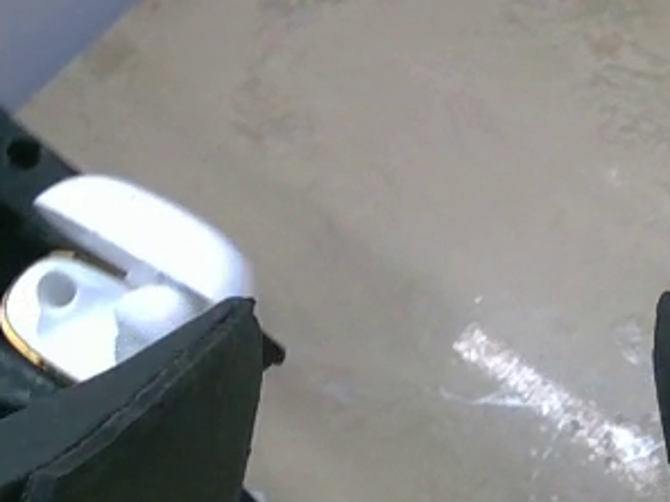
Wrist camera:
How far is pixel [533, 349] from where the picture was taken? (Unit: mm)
457 mm
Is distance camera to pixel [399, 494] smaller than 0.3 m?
no
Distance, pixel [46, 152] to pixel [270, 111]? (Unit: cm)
40.6 cm
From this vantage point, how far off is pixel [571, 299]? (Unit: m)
0.461 m
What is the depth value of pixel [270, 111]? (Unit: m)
0.627 m
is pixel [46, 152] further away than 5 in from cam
yes
